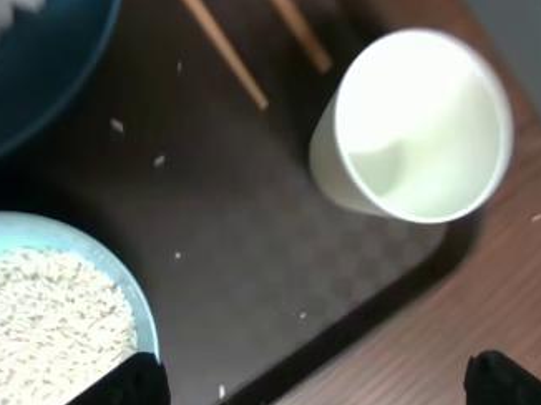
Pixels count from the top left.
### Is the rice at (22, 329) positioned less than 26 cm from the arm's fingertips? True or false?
True

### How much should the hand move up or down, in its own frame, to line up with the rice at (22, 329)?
Down by 8.6 cm

